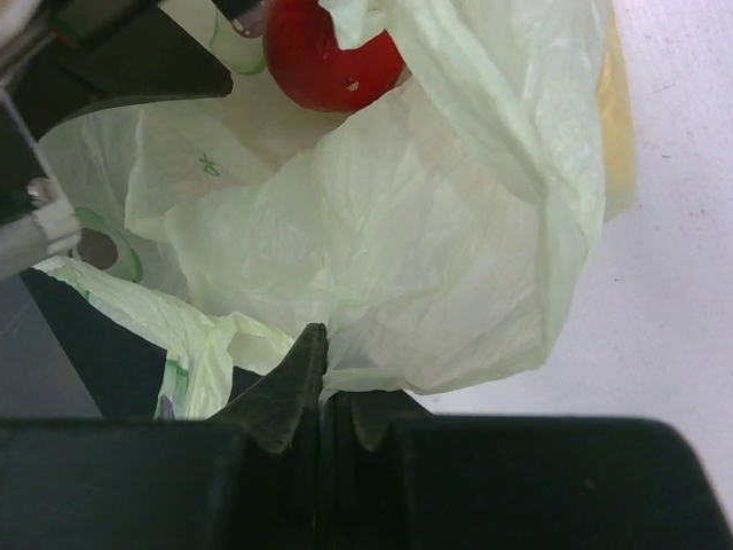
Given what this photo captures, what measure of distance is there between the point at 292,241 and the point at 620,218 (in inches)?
7.72

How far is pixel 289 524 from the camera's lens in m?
0.056

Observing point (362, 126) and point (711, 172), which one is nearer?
point (362, 126)

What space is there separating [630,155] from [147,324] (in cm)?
25.7

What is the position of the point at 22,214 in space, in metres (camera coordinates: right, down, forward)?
(-0.066, -0.012, 0.091)

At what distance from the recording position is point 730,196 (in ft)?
0.925

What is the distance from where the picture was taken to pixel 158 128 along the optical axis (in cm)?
25.3

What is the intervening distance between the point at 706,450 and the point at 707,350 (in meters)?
0.066

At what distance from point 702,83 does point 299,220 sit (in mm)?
231

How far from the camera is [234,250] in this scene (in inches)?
8.09

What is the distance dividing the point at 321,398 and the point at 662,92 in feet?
0.901

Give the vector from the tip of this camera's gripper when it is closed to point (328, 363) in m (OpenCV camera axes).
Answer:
(0.003, 0.002, -0.039)

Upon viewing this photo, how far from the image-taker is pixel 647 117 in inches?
10.90

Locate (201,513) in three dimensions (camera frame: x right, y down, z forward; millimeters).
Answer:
(-10, 14, 28)

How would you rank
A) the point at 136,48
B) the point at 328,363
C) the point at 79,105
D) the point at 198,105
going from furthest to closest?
the point at 198,105, the point at 136,48, the point at 79,105, the point at 328,363

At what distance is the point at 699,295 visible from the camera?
11.63 inches

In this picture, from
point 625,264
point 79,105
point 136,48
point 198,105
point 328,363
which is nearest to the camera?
point 328,363

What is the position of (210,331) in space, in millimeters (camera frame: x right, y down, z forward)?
(-59, 21, 184)

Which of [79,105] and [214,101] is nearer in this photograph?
[79,105]

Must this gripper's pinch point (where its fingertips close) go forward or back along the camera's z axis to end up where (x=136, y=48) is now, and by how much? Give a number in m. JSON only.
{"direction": "forward", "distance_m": 0.046}

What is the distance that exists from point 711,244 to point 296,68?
0.812 ft

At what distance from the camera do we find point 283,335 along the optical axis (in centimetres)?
19.3

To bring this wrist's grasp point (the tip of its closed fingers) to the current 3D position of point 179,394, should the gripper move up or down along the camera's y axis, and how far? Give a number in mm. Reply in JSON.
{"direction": "down", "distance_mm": 26}

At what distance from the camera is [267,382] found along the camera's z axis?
9.7cm

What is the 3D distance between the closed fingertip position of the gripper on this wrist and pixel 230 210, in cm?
8.5

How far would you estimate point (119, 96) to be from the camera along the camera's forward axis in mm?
184

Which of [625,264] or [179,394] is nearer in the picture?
[179,394]
